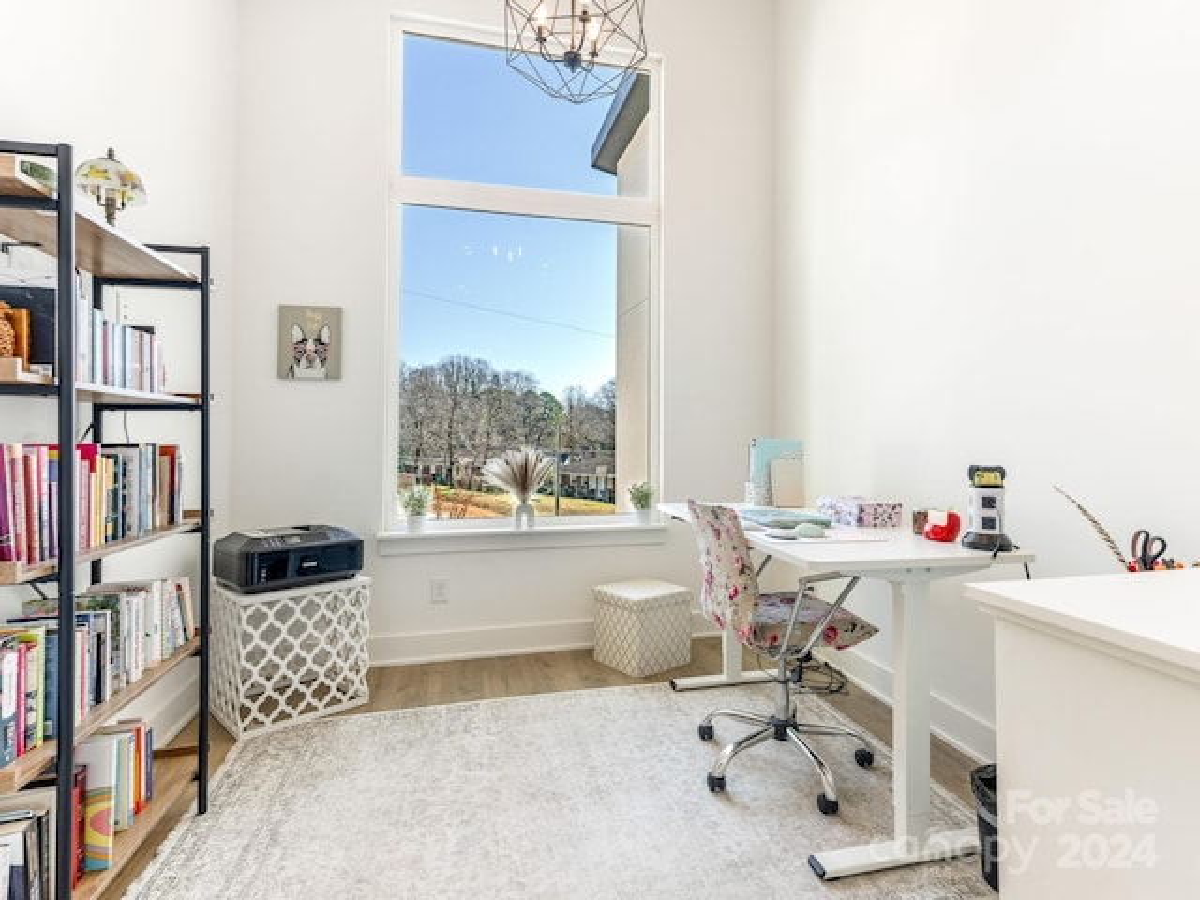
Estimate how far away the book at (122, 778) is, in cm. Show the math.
Edges: (120, 725), (123, 829)
True span ~ 26.0 cm
Span in pixels = sqrt((123 - 120)**2 + (829 - 725)**2) = 104 px
Focal length ~ 630 px
Distance = focal length * true span / span in pixels = 630 * 26.0 / 104 = 157.5 cm
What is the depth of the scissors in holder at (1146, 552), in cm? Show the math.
Edges: (1145, 529), (1145, 571)
True span ~ 9.6 cm
Span in pixels = 571 - 529 = 42 px
Distance = focal length * true span / span in pixels = 630 * 9.6 / 42 = 144.0 cm
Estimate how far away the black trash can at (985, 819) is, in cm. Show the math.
Edges: (988, 763), (992, 889)
True span ~ 30.6 cm
Span in pixels = sqrt((992 - 988)**2 + (889 - 763)**2) = 126 px
Distance = focal length * true span / span in pixels = 630 * 30.6 / 126 = 153.0 cm
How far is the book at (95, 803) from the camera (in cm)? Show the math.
Edges: (95, 734), (95, 871)
True span ~ 31.5 cm
Span in pixels = 871 - 734 = 137 px
Distance = focal length * true span / span in pixels = 630 * 31.5 / 137 = 144.9 cm
